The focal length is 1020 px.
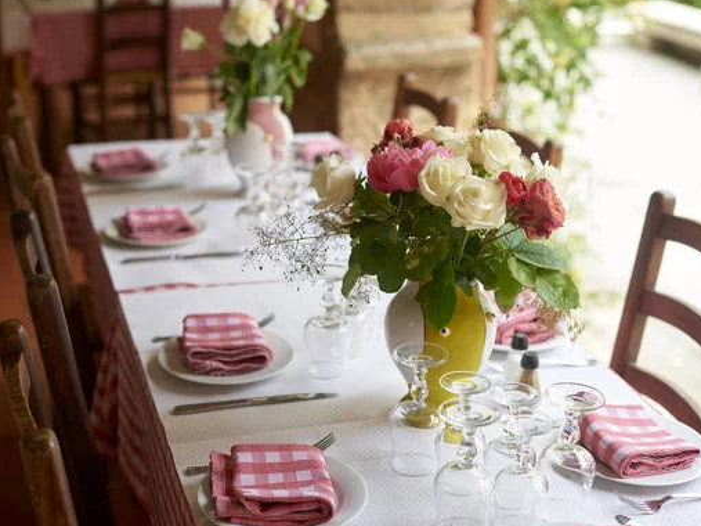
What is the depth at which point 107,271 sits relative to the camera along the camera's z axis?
2.25 m

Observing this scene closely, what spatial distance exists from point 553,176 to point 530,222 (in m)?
0.09

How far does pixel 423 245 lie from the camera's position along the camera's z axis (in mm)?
1517

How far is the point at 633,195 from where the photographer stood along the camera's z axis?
527cm

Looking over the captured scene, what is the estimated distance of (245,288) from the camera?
218 centimetres

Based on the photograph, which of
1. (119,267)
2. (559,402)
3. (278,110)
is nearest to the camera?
(559,402)

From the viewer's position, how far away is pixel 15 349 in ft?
4.57

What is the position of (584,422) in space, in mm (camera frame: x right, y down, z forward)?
(356, 243, 1556)

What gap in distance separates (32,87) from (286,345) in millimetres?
4049

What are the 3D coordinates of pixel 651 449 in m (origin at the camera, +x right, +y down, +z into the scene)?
(0.44, 0.27, 1.48)

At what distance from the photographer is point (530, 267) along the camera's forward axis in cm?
153

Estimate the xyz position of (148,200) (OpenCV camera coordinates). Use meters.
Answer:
(-0.54, -0.17, 2.74)

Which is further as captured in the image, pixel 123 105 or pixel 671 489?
pixel 123 105

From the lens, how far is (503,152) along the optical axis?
1501mm

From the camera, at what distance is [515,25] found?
4.51 metres

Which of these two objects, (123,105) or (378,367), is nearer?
(378,367)

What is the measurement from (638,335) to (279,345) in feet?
2.54

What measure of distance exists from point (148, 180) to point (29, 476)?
1.83m

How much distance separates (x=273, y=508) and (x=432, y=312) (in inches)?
15.2

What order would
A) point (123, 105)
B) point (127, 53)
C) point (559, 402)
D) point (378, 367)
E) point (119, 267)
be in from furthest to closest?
1. point (123, 105)
2. point (127, 53)
3. point (119, 267)
4. point (378, 367)
5. point (559, 402)

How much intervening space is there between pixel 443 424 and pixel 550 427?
23 centimetres

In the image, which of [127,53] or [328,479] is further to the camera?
[127,53]

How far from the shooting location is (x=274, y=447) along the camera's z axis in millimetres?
1473
